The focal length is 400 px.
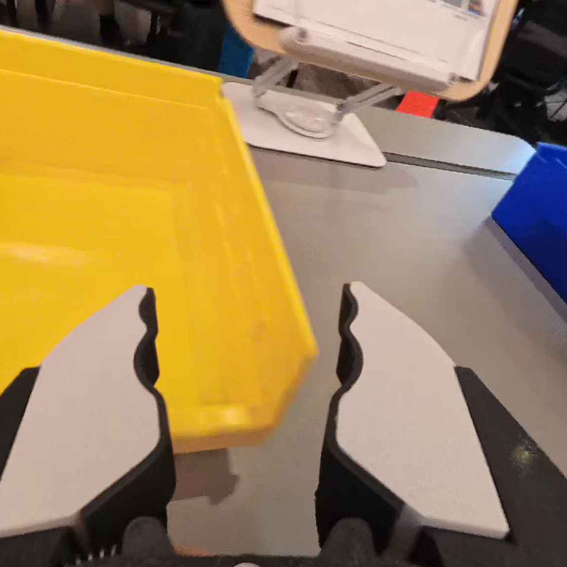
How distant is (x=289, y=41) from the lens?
0.402m

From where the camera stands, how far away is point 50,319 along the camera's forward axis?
0.255 meters

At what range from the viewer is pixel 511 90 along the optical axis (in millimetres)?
3110

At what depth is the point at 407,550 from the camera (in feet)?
0.205

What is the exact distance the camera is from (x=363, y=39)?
437 mm

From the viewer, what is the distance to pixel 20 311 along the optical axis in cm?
25.2

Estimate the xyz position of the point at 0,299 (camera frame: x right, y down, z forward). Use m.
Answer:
(-0.192, 0.012, 0.251)

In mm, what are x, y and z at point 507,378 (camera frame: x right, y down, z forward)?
(202, 89, 373)

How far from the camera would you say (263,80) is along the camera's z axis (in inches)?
20.96

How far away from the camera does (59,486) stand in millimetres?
60

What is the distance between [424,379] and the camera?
88 millimetres
